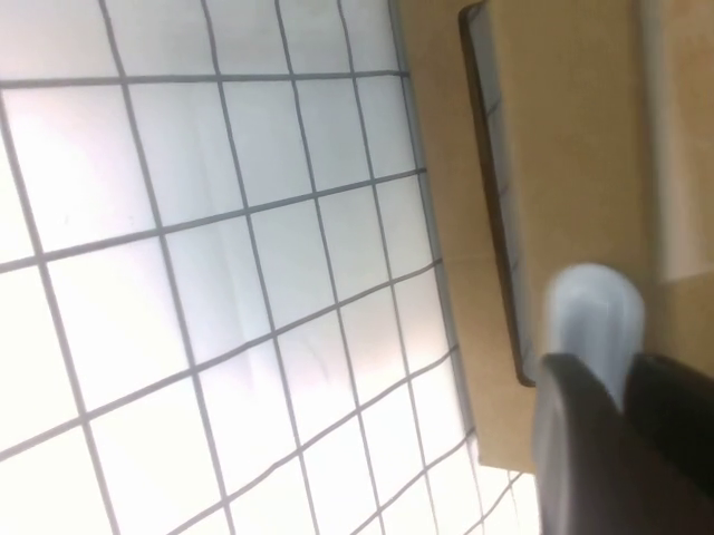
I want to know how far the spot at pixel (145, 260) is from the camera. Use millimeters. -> 222 millimeters
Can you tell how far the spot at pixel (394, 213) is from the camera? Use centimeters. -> 32.8 centimeters
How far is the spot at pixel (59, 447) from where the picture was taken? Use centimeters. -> 19.6 centimeters
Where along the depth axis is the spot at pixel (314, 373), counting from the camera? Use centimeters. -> 27.8 centimeters
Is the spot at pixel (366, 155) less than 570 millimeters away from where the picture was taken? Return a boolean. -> true
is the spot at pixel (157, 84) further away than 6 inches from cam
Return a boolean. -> true
